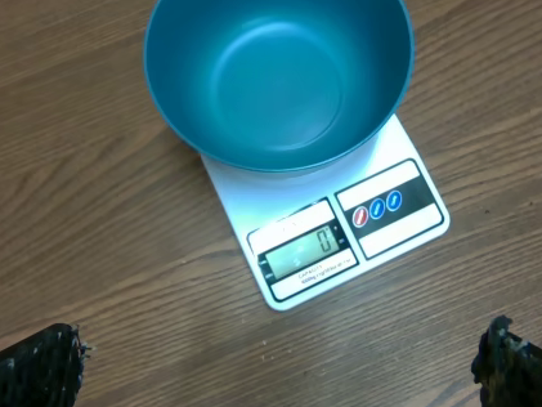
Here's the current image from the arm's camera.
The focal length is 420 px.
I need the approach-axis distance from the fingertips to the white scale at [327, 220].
Approximately 20.4 cm
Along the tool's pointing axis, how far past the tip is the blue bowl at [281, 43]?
Approximately 27.6 cm
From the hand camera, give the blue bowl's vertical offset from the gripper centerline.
3.9 cm up
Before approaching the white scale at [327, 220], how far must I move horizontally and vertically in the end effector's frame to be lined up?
3.2 cm right, 7.9 cm down
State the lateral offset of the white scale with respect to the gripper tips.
3.2 cm right
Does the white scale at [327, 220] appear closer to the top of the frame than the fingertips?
Yes
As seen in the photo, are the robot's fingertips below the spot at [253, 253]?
Yes
